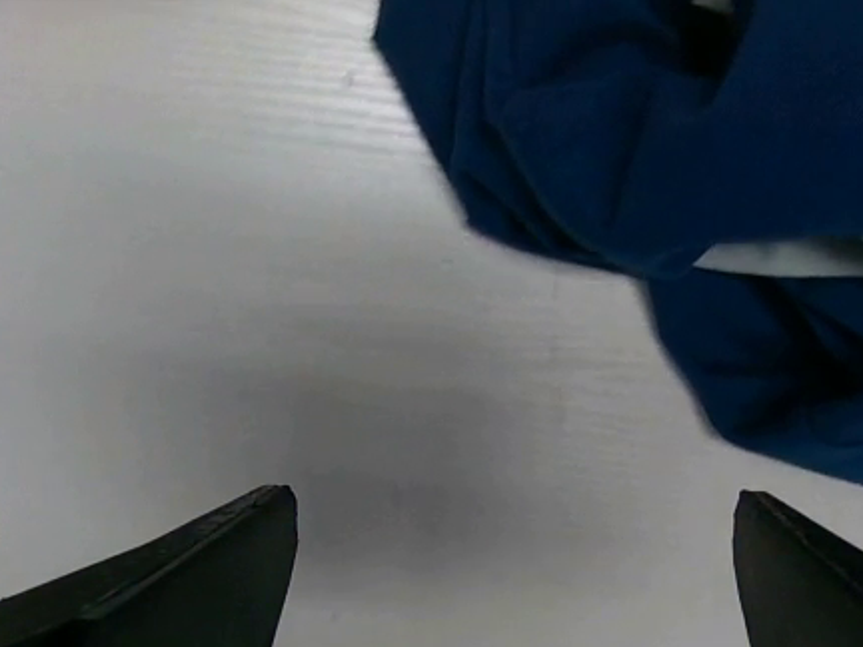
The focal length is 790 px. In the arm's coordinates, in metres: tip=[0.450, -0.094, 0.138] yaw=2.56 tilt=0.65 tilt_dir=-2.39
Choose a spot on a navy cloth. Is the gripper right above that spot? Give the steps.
Navy cloth: at (614, 126)
Spot straight below the gripper: (462, 380)
Error right in the picture ~ 0.031 m
Error up in the picture ~ 0.073 m
Picture right, in the arm's axes = (cos(yaw), sin(yaw)) = (cos(2.56), sin(2.56)) = (-0.836, 0.549)
Picture up, in the arm's axes = (-sin(yaw), cos(yaw)) = (-0.549, -0.836)
Move = error right * picture right + error up * picture up = 0.031 * (-0.836, 0.549) + 0.073 * (-0.549, -0.836) = (-0.066, -0.044) m
Target = tip + move = (0.450, -0.094) + (-0.066, -0.044) = (0.384, -0.138) m
Distance to move = sqrt((-0.066)**2 + (-0.044)**2) = 0.079 m
Lined up (within 0.02 m)? 0.079 >= 0.02, so no
